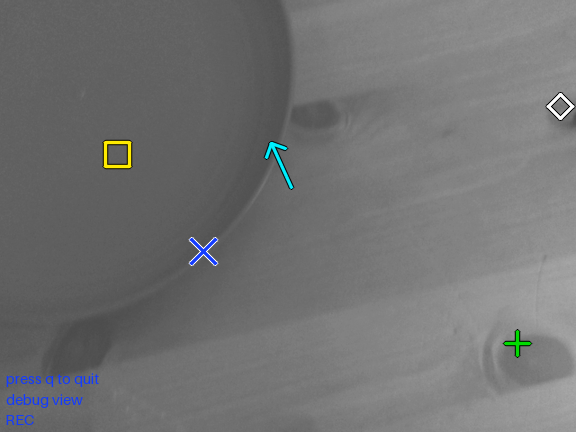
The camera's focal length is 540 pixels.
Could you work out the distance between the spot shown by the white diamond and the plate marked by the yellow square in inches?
The estimated distance from the plate marked by the yellow square to the spot shown by the white diamond is 8.3 inches.
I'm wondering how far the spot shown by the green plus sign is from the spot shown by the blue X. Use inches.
The distance of the spot shown by the blue X from the spot shown by the green plus sign is about 5.5 inches.
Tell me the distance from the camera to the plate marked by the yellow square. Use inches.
From the lens, the plate marked by the yellow square is about 9.9 inches away.
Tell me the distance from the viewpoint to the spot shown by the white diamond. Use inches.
The distance from the camera to the spot shown by the white diamond comes out to 10.4 inches.
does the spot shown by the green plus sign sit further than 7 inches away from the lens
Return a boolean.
true
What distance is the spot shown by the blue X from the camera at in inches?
The distance from the camera to the spot shown by the blue X comes out to 9.0 inches.
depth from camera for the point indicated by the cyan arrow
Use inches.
The point indicated by the cyan arrow appears at a camera distance of 9.6 inches.
